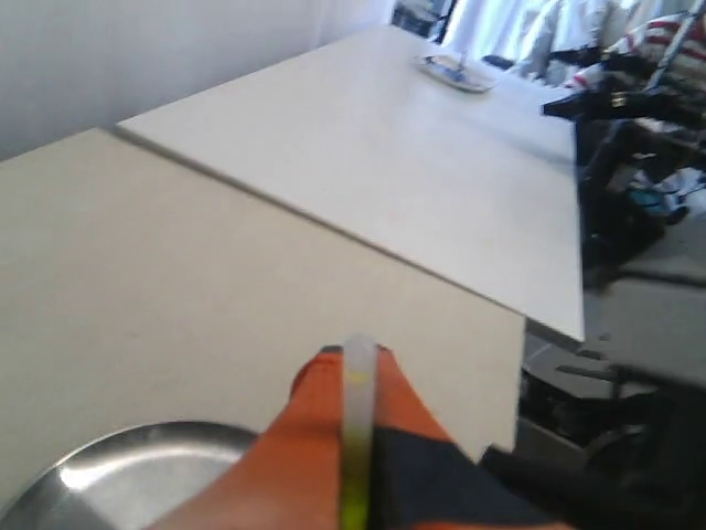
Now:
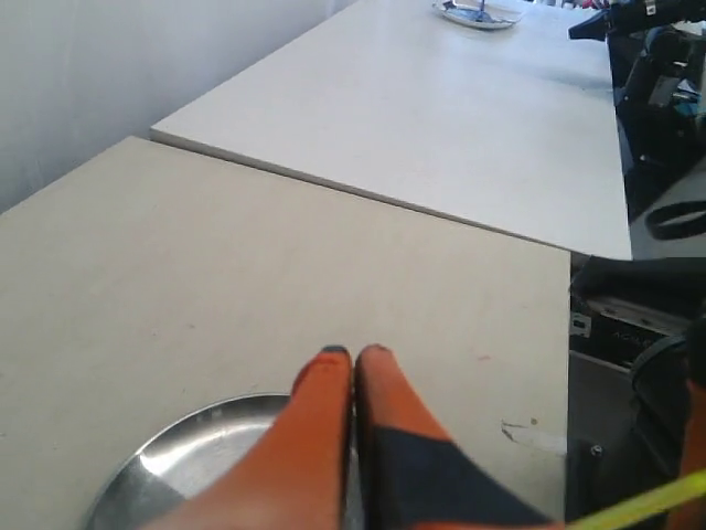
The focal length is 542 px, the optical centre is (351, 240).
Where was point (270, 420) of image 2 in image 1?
[207, 447]
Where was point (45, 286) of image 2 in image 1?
out of view
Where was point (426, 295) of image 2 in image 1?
[382, 338]
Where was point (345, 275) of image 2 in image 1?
[304, 305]
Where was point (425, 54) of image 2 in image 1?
[405, 103]
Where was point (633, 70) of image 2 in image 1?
[597, 153]
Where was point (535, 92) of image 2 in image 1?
[504, 157]
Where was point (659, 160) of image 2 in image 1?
[609, 241]
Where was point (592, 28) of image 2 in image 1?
[563, 108]
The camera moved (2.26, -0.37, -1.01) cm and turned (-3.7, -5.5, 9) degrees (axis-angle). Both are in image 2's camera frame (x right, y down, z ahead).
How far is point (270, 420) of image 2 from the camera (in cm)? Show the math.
Match in image 1: (207, 447)
Lens distortion: small
Without the rotation = (207, 447) rotated by (3.7, 5.5, -9) degrees = (294, 420)
Shift in x = 294 - 270 = 24 px
Pixels from centre = 294 - 351 = -57 px
Depth = (focal length * move right - pixels from centre * move ahead) / shift = (542 * 2.26 - (-57) * (-1.01)) / 24 = (1224.92 - 57.57) / 24 = 1167.35 / 24 = 48.6 cm
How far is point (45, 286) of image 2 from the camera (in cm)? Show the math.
Match in image 1: out of view, so can't triangulate
Depth by eye ≈ 58.9 cm
